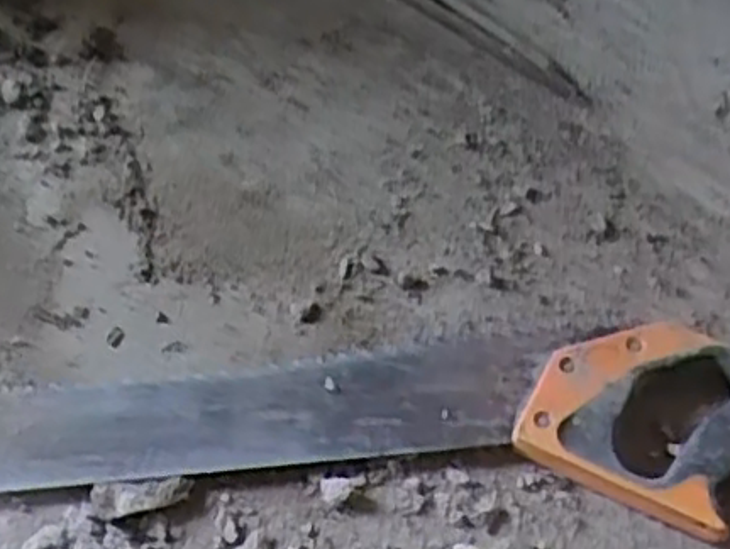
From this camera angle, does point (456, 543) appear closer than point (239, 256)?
Yes

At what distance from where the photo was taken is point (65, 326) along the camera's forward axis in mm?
593

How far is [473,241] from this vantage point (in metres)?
0.624

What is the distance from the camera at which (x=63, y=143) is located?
0.669 metres

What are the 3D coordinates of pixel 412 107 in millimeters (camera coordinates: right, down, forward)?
(33, -116, 691)

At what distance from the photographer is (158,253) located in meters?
0.621

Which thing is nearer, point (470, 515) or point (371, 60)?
point (470, 515)

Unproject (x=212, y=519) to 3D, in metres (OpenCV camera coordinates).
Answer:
(-0.083, 0.133, 0.524)

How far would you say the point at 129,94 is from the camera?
0.695 metres

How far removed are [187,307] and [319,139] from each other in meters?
0.158

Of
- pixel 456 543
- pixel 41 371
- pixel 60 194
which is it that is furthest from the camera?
pixel 60 194

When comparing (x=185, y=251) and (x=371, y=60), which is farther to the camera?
(x=371, y=60)

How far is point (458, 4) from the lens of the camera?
0.715 metres

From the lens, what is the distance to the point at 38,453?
54.2cm

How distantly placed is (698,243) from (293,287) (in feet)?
0.845

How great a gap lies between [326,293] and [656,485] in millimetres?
224

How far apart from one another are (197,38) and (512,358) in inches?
13.37

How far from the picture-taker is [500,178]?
25.81 inches

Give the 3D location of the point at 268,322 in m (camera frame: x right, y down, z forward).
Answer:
(-0.059, 0.029, 0.594)

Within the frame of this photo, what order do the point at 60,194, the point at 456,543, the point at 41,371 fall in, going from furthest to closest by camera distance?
the point at 60,194 → the point at 41,371 → the point at 456,543

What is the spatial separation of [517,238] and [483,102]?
0.117 meters

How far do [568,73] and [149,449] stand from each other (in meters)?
0.374

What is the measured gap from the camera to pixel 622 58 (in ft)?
2.107
